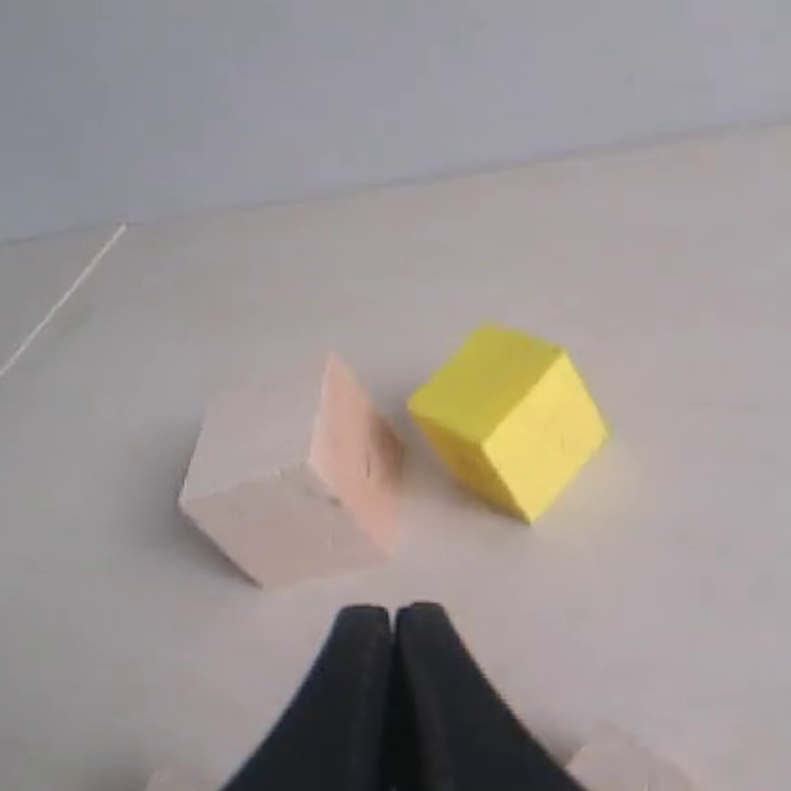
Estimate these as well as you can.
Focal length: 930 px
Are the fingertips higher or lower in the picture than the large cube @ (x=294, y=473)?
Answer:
lower
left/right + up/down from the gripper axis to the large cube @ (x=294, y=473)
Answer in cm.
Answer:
3.9 cm to the left, 10.5 cm down
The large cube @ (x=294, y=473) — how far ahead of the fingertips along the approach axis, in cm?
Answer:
30.3 cm
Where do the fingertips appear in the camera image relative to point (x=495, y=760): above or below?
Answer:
above
